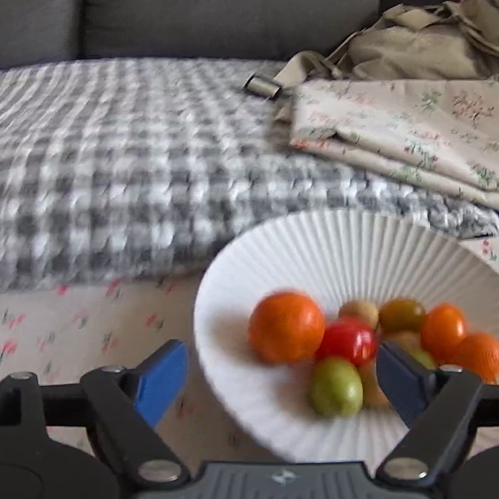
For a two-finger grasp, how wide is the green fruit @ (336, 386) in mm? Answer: 27
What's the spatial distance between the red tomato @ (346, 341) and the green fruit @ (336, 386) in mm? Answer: 36
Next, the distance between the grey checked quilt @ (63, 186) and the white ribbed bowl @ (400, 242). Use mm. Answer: 268
